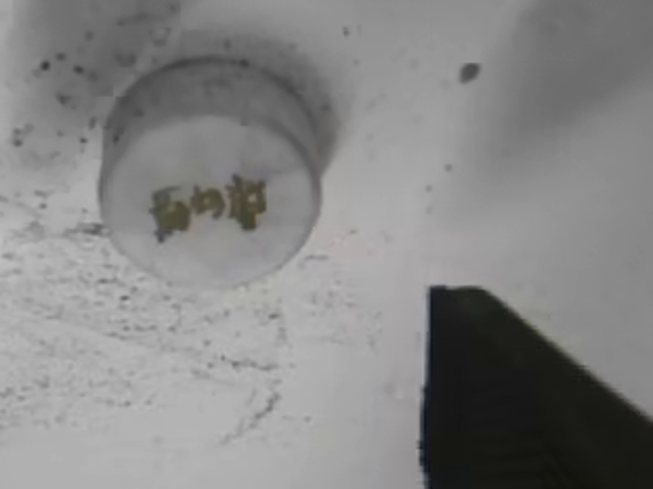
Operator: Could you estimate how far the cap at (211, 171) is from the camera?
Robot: 12.8 centimeters
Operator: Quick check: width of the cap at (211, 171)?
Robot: 2.7 centimeters
